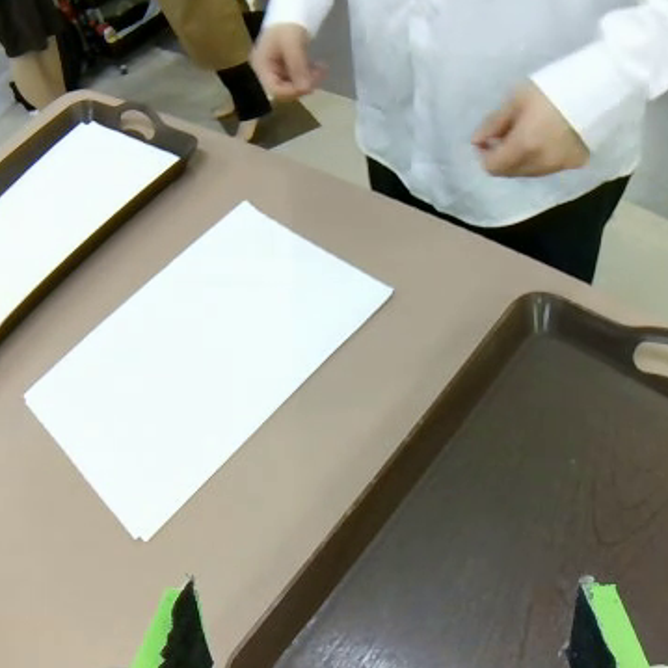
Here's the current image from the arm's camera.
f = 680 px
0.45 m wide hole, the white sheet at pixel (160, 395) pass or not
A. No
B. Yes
B. Yes
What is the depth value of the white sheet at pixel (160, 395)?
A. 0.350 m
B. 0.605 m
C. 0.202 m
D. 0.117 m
B. 0.605 m
